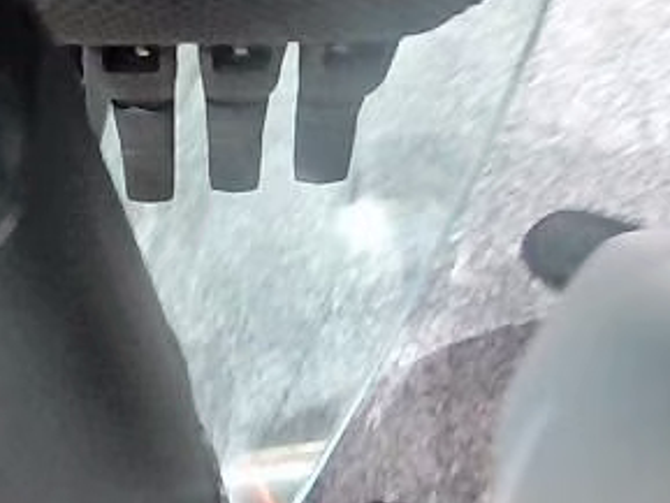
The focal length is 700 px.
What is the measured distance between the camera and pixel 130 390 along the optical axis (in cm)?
7.9

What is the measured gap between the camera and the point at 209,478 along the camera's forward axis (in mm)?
96

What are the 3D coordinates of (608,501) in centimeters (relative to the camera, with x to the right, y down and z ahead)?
(5.4, 5.2, 16.2)

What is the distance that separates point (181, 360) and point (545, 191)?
614 millimetres

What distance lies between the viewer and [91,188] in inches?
2.81

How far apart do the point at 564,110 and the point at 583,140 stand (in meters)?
0.030

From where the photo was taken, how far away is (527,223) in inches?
26.50

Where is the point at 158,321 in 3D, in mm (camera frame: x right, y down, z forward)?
(-22, 9, 86)

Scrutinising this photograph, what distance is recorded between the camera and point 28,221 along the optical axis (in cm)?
6.2

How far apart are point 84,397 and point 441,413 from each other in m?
0.644

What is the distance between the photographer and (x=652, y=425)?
168 mm

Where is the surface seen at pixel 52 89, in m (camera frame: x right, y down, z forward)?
(-0.028, -0.017, 0.066)

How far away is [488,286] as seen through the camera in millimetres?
682

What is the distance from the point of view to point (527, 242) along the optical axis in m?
0.654

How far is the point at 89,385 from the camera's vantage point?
0.242 feet
